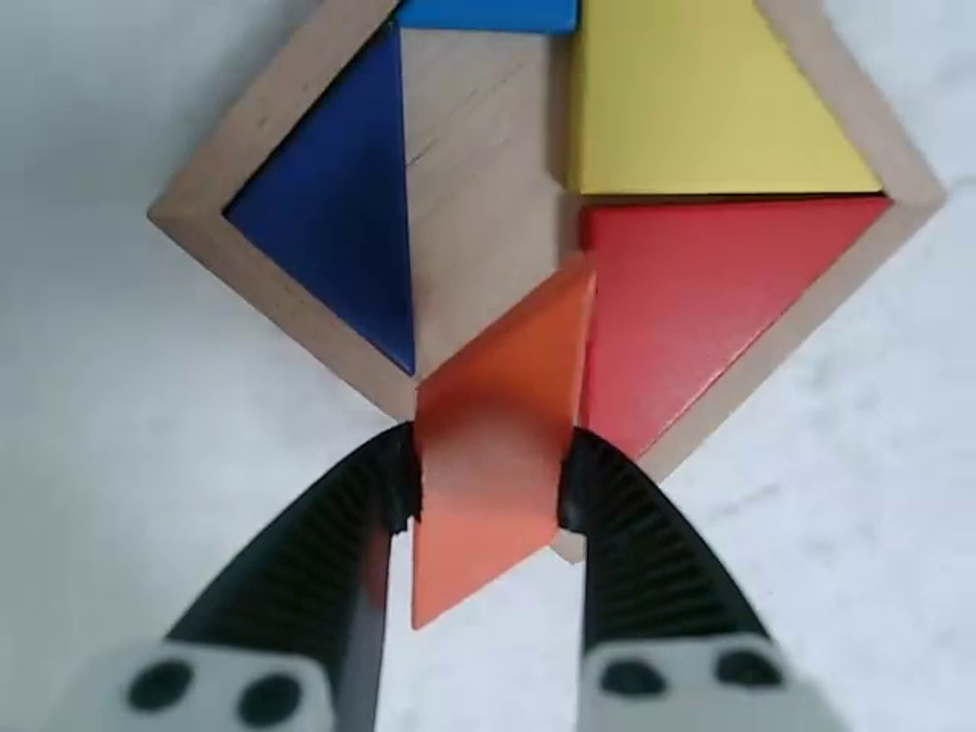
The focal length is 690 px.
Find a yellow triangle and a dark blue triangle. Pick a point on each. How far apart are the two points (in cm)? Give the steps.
Yellow triangle: at (693, 102), depth ≈ 14.2 cm
Dark blue triangle: at (324, 206), depth ≈ 14.1 cm
Difference across the image ≈ 7.9 cm
Depth difference = 14.2 - 14.1 = 0.1 cm
Straight-line distance = sqrt(difference across the image^2 + depth difference^2) = sqrt(7.9^2 + 0.1^2) = 7.9 cm
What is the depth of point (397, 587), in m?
0.170
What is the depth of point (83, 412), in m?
0.148
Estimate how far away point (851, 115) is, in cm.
14.8
